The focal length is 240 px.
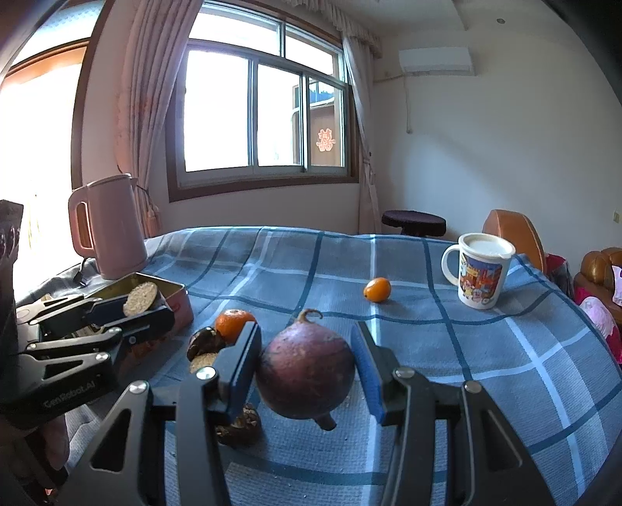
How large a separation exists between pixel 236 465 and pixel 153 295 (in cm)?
13.5

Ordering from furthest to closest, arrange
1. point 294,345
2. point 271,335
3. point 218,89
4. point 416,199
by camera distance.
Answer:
1. point 416,199
2. point 218,89
3. point 271,335
4. point 294,345

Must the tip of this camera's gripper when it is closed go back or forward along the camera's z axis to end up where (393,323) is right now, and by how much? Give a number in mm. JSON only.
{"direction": "forward", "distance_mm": 148}

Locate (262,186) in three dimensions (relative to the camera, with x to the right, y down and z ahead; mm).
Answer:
(-279, -543, 1542)

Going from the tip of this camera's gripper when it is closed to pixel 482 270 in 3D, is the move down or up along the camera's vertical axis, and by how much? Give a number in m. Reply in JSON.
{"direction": "up", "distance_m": 0.031}

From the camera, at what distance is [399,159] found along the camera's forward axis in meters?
2.246

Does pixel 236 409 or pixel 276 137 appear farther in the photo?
pixel 276 137

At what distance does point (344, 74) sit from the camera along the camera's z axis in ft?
6.154

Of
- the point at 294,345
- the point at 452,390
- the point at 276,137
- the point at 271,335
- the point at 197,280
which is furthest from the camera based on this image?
the point at 276,137

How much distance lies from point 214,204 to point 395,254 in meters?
1.200

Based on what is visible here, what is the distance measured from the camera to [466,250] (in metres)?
0.280

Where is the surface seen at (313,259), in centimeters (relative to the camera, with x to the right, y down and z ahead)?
(1.8, -1.3, 42.9)

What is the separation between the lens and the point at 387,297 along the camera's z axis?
0.327m

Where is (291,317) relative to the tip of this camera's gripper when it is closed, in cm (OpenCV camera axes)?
(-1.7, 3.0, 17.5)

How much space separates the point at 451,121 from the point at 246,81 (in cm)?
191.3

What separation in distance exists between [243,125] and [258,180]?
43.0 cm

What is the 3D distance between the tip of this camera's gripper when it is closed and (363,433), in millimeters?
101

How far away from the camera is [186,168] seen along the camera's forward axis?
1.205 meters

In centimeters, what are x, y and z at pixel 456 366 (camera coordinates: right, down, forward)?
(16.2, 10.5, 19.7)

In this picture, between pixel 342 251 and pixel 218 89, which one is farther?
pixel 218 89

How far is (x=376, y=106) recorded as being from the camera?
216.4 cm

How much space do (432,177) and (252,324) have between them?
255.2 centimetres

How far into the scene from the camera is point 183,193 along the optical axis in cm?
115.3

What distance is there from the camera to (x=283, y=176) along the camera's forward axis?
1682 mm

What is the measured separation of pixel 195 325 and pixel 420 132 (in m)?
2.607

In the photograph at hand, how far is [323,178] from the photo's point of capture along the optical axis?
196.7 cm

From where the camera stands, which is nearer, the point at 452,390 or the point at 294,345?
the point at 452,390
